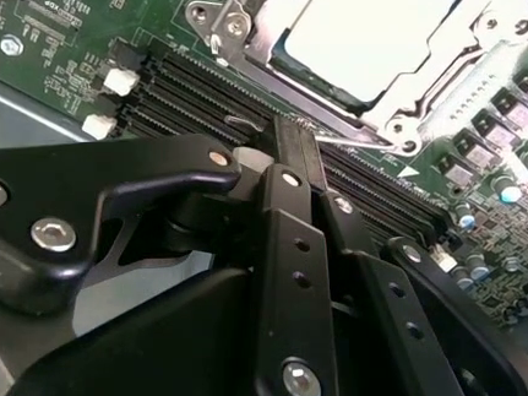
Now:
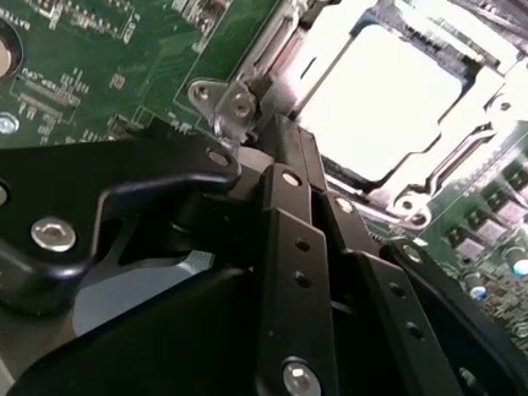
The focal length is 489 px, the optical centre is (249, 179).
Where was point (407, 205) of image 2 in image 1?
[397, 128]
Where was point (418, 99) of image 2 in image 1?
[407, 16]
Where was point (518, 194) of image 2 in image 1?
[505, 117]
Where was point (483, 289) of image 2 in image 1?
[472, 219]
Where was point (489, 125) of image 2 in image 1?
[477, 46]
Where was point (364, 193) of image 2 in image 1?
[356, 116]
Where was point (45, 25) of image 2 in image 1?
out of view
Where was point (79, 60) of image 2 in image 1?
out of view
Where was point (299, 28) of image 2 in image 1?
out of view
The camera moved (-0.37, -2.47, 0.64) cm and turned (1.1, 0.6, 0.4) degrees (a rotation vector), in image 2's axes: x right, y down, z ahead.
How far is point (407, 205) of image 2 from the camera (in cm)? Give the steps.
Match in image 1: (397, 128)
Lens distortion: small
Without the rotation = (397, 128) rotated by (-1.1, -0.6, -0.4) degrees = (391, 137)
Shift in y = 137 - 205 = -68 px
Pixels from centre = 137 - 179 = -42 px
Depth = (focal length * move down - pixels from centre * move ahead) / shift = (489 * (-2.47) - (-42) * 0.64) / (-68) = (-1207.83 - (-26.88)) / (-68) = -1180.95 / (-68) = 17.4 cm
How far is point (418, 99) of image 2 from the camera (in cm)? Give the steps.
Match in image 1: (407, 16)
Lens distortion: small
Without the rotation = (407, 16) rotated by (-1.1, -0.6, -0.4) degrees = (399, 26)
Shift in y = 26 - 99 = -73 px
Pixels from centre = 26 - 179 = -153 px
Depth = (focal length * move down - pixels from centre * move ahead) / shift = (489 * (-2.47) - (-153) * 0.64) / (-73) = (-1207.83 - (-97.92)) / (-73) = -1109.91 / (-73) = 15.2 cm
